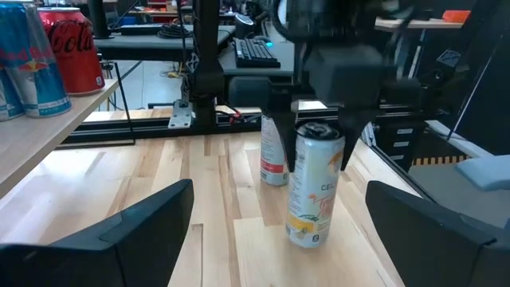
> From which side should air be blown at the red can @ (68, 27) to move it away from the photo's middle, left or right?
Right
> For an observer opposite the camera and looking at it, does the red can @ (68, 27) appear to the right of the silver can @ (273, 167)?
Yes
